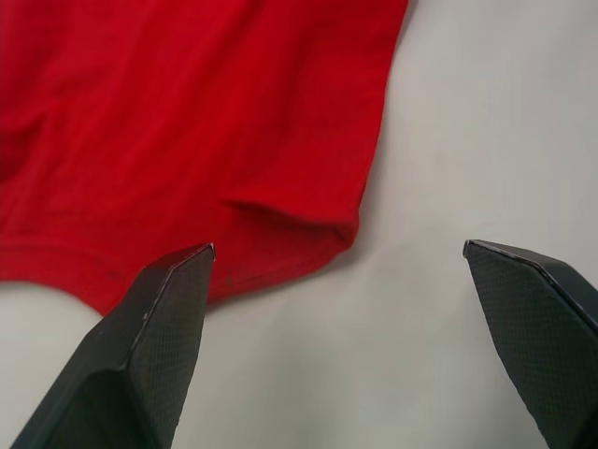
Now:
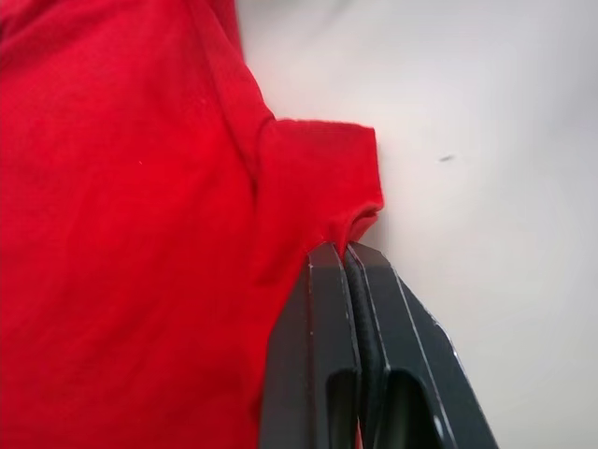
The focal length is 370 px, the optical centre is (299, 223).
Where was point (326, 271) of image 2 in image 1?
on the gripper
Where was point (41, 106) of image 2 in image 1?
out of view
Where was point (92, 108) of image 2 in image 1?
out of view
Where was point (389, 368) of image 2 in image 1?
on the gripper
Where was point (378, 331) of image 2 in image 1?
on the gripper
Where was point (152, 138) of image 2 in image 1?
out of view
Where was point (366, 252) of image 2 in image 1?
on the gripper
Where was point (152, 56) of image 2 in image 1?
out of view
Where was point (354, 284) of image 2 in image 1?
on the gripper
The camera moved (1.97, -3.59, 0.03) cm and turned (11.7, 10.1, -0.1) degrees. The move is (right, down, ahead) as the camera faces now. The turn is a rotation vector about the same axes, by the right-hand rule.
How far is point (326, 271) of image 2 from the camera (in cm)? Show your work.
Match in image 1: it moves with the camera, so can't triangulate
Depth: about 7.3 cm
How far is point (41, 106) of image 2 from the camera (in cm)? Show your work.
Match in image 1: out of view, so can't triangulate
Depth: about 18.3 cm
